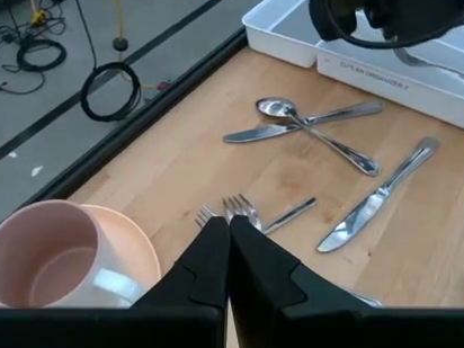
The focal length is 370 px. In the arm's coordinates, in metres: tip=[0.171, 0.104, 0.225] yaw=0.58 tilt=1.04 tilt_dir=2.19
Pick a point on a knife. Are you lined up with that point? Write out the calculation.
Knife: at (354, 222)
Going straight down, the gripper lands: below the picture
Error right in the picture ≈ 0.135 m
Error up in the picture ≈ 0.144 m
Picture right, in the arm's axes = (cos(yaw), sin(yaw)) = (cos(0.58), sin(0.58)) = (0.836, 0.548)
Picture up, in the arm's axes = (-sin(yaw), cos(yaw)) = (-0.548, 0.836)
Move = error right × picture right + error up × picture up = 0.135 × (0.836, 0.548) + 0.144 × (-0.548, 0.836) = (0.034, 0.194) m
New position = tip + move = (0.171, 0.104) + (0.034, 0.194) = (0.205, 0.298) m
Length of the move = √(0.034² + 0.194²) = 0.197 m
Lined up (within 0.02 m)? 0.197 ≥ 0.02, so no
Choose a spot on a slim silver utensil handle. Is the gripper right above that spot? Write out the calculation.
Slim silver utensil handle: at (426, 148)
Going straight down, the gripper lands: below the picture
Error right in the picture ≈ 0.244 m
Error up in the picture ≈ 0.239 m
Picture right, in the arm's axes = (cos(yaw), sin(yaw)) = (cos(0.58), sin(0.58)) = (0.836, 0.548)
Picture up, in the arm's axes = (-sin(yaw), cos(yaw)) = (-0.548, 0.836)
Move = error right × picture right + error up × picture up = 0.244 × (0.836, 0.548) + 0.239 × (-0.548, 0.836) = (0.073, 0.334) m
New position = tip + move = (0.171, 0.104) + (0.073, 0.334) = (0.244, 0.438) m
Length of the move = √(0.073² + 0.334²) = 0.342 m
Lined up (within 0.02 m)? 0.342 ≥ 0.02, so no
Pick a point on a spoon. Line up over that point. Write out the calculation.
Spoon: at (276, 107)
Going straight down, the gripper lands: below the picture
Error right in the picture ≈ 0.081 m
Error up in the picture ≈ 0.320 m
Picture right, in the arm's axes = (cos(yaw), sin(yaw)) = (cos(0.58), sin(0.58)) = (0.836, 0.548)
Picture up, in the arm's axes = (-sin(yaw), cos(yaw)) = (-0.548, 0.836)
Move = error right × picture right + error up × picture up = 0.081 × (0.836, 0.548) + 0.320 × (-0.548, 0.836) = (-0.108, 0.312) m
New position = tip + move = (0.171, 0.104) + (-0.108, 0.312) = (0.063, 0.416) m
Length of the move = √((-0.108)² + 0.312²) = 0.330 m
Lined up before moving (within 0.02 m)? 0.330 ≥ 0.02, so no
